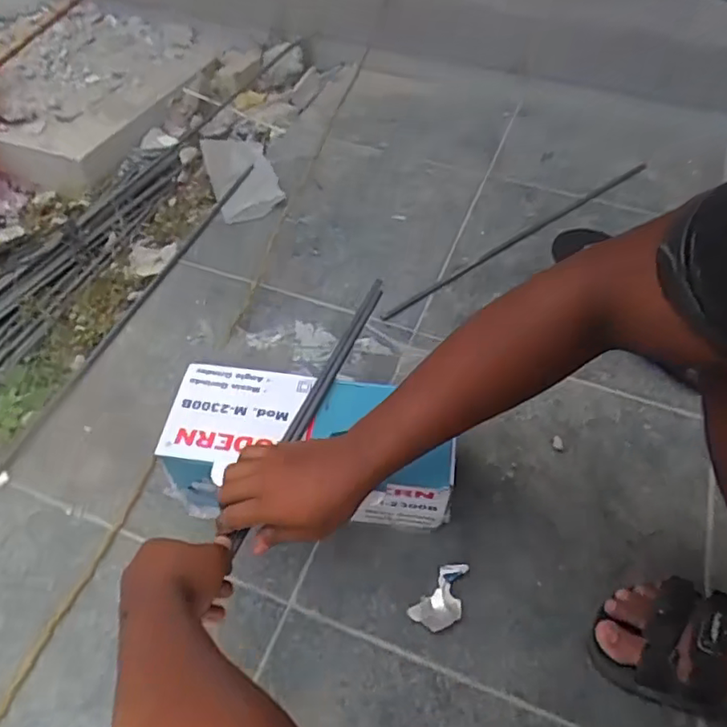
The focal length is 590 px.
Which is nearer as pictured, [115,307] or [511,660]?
[511,660]

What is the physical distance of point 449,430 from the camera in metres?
0.484

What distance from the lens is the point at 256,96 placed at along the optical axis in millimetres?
1256

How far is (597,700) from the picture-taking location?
0.559m

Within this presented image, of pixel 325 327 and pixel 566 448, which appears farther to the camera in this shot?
pixel 325 327

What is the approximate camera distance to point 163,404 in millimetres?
756

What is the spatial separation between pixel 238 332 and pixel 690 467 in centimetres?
59.0

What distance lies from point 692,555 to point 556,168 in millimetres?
782

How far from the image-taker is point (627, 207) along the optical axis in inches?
40.83

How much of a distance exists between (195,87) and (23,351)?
65.7cm

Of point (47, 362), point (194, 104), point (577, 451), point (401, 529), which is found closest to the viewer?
point (401, 529)

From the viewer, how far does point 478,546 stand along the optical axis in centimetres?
64.4

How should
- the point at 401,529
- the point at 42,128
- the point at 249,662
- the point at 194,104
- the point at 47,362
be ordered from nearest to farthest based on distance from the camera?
the point at 249,662
the point at 401,529
the point at 47,362
the point at 42,128
the point at 194,104

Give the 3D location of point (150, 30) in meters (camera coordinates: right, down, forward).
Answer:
(-0.491, -0.768, 1.366)

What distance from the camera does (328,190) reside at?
0.995 metres

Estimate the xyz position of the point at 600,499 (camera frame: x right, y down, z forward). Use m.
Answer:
(0.277, 0.159, 0.693)

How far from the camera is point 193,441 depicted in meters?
0.593

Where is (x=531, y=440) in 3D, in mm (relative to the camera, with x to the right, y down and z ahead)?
(207, 94, 730)

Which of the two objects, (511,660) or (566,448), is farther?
(566,448)

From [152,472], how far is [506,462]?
0.418 meters

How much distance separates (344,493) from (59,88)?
1077 mm

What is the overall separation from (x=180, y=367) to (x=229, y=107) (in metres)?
0.652

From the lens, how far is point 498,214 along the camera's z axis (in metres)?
1.007
